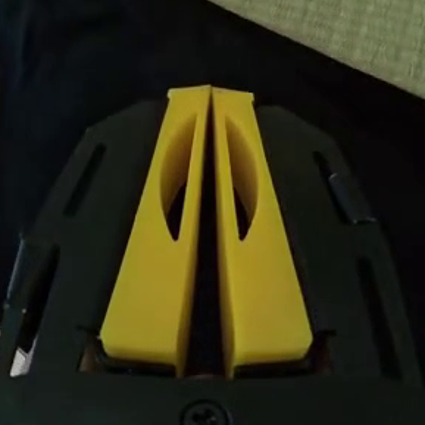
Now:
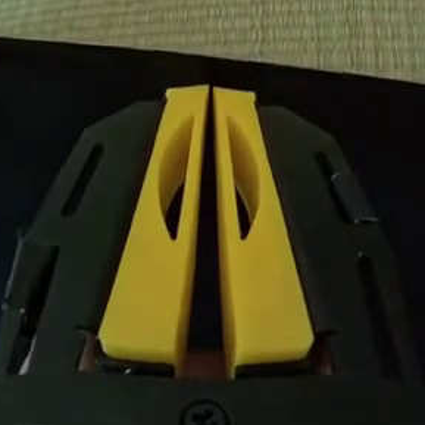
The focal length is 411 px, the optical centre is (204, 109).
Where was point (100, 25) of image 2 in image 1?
out of view
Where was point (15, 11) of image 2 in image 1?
[329, 18]
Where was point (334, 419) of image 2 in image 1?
on the gripper
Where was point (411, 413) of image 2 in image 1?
on the gripper
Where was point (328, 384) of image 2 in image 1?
on the gripper
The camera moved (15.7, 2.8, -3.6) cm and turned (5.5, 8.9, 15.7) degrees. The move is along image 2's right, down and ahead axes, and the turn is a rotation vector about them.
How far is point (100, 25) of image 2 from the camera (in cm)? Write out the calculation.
Match in image 1: out of view, so can't triangulate
Estimated depth ~ 24.5 cm
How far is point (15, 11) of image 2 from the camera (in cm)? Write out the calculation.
Match in image 1: (329, 18)
Lens distortion: too large to triangulate
Estimated depth ~ 27.3 cm
